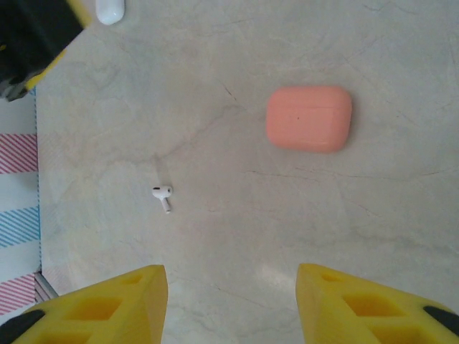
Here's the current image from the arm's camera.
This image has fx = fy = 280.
In the end effector's frame, what displacement reaches the salmon-pink rounded case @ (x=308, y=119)? (Unit: m)
Answer: right by 0.053, up by 0.022, forward by 0.117
how far is the hand from the tiny white stemmed earbud at the finger tips
(Unit: m) Digits only.
Answer: 0.236
